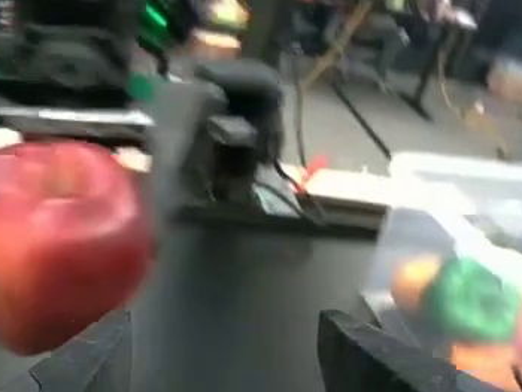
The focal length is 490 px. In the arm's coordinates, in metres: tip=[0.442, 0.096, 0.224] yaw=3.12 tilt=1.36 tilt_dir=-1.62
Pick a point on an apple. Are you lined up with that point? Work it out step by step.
Apple: pixel (46, 245)
Spot straight below the gripper: below the image
Gap right in the image ≈ -0.052 m
Gap up in the image ≈ 0.036 m
Image right, in the arm's axes = (cos(yaw), sin(yaw)) = (cos(3.12), sin(3.12)) = (-1.000, 0.022)
Image up, in the arm's axes = (-sin(yaw), cos(yaw)) = (-0.022, -1.000)
Move = gap right · image right + gap up · image up = -0.052 · (-1.000, 0.022) + 0.036 · (-0.022, -1.000) = (0.051, -0.037) m
New position = tip + move = (0.442, 0.096) + (0.051, -0.037) = (0.493, 0.059) m
Distance to move = √(0.051² + (-0.037)²) = 0.063 m
Lined up (within 0.02 m)? 0.063 ≥ 0.02, so no
